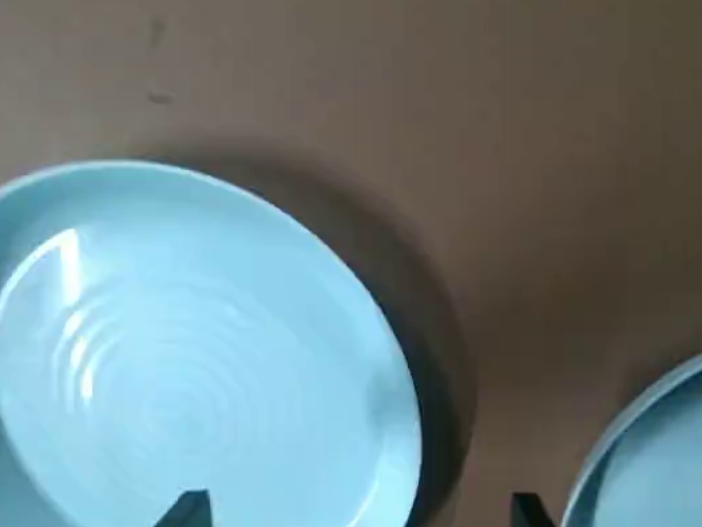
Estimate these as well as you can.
Which way to the blue plate near (175, 340) from the tool tip, left or right? Answer in a sentence.
=> Horizontally, the blue plate near (175, 340) is offset from the gripper to the left.
Which one, up or down in the camera frame, makes the tool point straight at the blue plate near (175, 340)? Answer in a sentence.
=> In the wrist camera image, pointing straight at the blue plate near (175, 340) requires the gripper to move up.
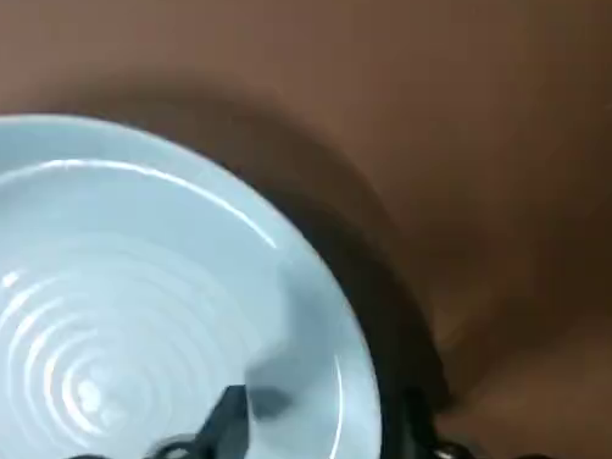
Which way to the pale plate near (135, 283) from the tool tip, left or right? Answer in a sentence.
=> Horizontally, the pale plate near (135, 283) is offset from the gripper to the left.
Which one, up or down in the camera frame, makes the tool point straight at the pale plate near (135, 283)? Answer in a sentence.
=> In the wrist camera image, pointing straight at the pale plate near (135, 283) requires the gripper to move up.
